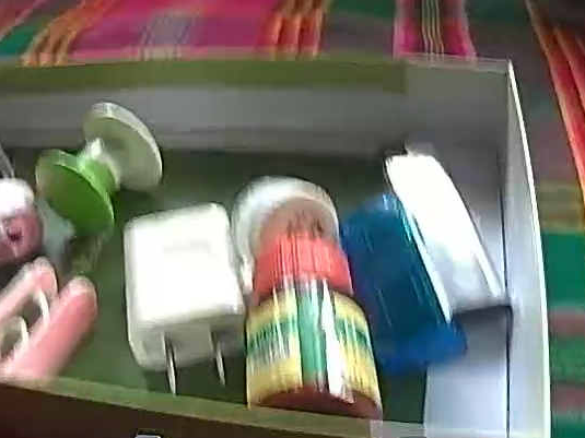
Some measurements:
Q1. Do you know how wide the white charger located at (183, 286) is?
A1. I'd say 3.1 centimetres.

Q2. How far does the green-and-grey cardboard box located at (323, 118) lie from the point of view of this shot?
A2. It's about 24.6 centimetres away.

